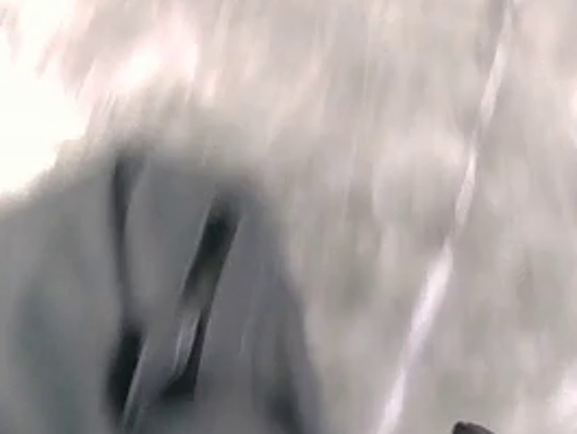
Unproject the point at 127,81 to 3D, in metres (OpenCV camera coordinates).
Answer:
(-0.046, -0.038, 0.248)

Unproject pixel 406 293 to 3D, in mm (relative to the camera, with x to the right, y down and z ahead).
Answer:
(37, 24, 269)

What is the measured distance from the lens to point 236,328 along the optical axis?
0.258 m

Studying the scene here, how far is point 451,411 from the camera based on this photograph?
0.275 metres

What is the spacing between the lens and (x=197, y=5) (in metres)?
0.251

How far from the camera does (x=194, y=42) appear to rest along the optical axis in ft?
0.825

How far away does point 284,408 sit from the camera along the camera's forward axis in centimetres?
26.3

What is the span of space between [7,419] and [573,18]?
0.693 ft

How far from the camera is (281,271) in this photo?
0.854 feet

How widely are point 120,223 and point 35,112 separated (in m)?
0.039

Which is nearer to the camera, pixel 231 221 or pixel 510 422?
pixel 231 221

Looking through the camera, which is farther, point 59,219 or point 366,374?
point 366,374

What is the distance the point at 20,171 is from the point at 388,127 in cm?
10.9

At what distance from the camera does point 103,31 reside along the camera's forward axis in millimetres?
246

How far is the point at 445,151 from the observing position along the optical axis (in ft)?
0.883

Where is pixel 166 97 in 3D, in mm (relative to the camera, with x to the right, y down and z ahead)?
(-35, -34, 251)

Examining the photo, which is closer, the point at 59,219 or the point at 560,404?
the point at 59,219

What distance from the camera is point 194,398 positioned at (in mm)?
257

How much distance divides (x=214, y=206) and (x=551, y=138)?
0.356ft

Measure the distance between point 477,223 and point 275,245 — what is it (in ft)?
0.213

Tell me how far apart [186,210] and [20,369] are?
0.068m
